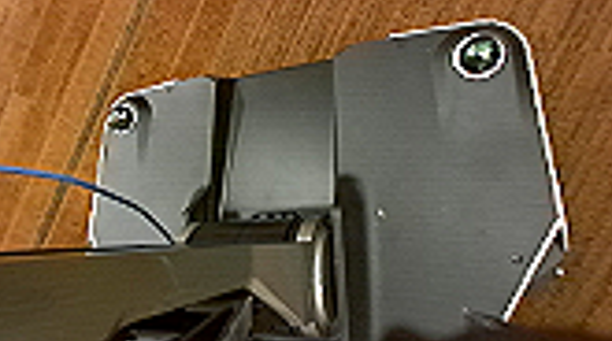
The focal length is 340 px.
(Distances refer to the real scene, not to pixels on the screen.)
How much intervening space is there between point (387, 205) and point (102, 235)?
1.495ft

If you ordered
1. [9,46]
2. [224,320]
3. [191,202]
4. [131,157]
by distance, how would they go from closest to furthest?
[224,320]
[191,202]
[131,157]
[9,46]

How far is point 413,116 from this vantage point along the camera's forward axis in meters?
0.406

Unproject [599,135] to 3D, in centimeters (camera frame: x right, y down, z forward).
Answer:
(48.7, -5.9, 55.9)

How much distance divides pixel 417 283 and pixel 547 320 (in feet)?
1.145

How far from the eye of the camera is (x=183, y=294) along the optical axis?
7.52 inches

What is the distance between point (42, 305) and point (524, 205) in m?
0.403

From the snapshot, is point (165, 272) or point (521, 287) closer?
point (165, 272)

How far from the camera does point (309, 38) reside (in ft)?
2.510

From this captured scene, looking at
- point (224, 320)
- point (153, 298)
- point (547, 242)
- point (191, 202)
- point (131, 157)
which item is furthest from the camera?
point (131, 157)

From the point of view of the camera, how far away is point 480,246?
1.184ft

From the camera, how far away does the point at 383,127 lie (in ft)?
1.359

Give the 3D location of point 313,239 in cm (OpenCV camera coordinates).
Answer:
(0.7, 6.8, 33.1)

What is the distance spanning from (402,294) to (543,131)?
0.759 feet

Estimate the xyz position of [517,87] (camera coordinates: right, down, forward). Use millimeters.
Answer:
(237, -94, 377)

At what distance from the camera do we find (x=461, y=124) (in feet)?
1.274

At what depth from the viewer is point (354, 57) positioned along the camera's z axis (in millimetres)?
445

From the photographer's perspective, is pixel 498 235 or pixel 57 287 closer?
pixel 57 287

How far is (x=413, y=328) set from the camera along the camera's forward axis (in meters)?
0.362

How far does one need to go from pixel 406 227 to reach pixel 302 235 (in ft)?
0.423

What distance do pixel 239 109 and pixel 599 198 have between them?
60.2cm

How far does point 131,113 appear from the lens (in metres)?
0.552

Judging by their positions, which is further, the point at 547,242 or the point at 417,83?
the point at 417,83
